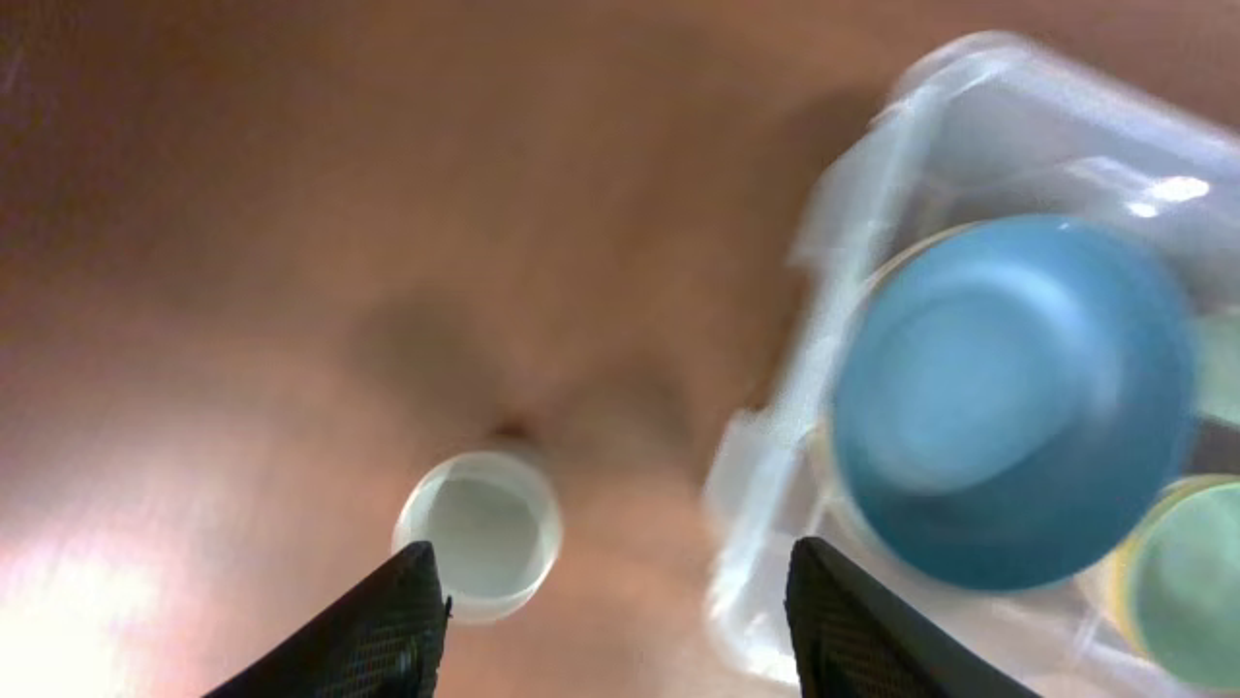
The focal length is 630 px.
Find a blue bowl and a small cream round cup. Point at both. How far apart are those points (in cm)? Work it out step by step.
Blue bowl: at (1014, 408), depth: about 37.3 cm
Small cream round cup: at (493, 468), depth: about 35.6 cm
Gap across the image: about 30.9 cm
Depth gap = 37.3 - 35.6 = 1.7 cm
Distance = sqrt(gap across the image^2 + depth gap^2) = sqrt(30.9^2 + 1.7^2) = 30.9 cm
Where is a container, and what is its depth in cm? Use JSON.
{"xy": [1010, 134], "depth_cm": 30.0}
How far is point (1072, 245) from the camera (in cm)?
32.2
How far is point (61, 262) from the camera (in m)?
0.365
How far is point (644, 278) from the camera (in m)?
0.383
